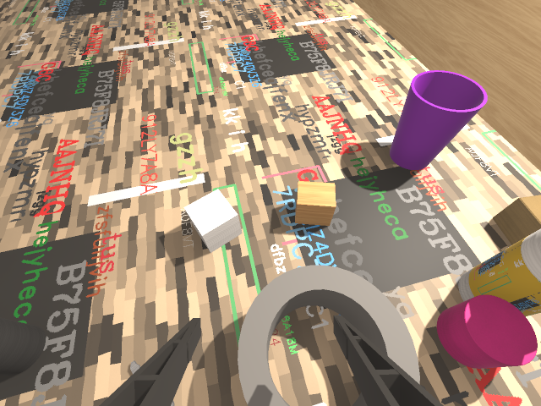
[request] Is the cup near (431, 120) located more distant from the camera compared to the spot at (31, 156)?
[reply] no
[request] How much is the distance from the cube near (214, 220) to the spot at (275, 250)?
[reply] 2.6 inches
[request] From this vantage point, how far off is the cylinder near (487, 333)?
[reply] 7.0 inches
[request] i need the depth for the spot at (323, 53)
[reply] 18.4 inches
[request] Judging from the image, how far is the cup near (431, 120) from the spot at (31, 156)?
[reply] 18.2 inches
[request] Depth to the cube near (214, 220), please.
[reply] 9.3 inches
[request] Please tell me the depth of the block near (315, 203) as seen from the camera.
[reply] 9.7 inches
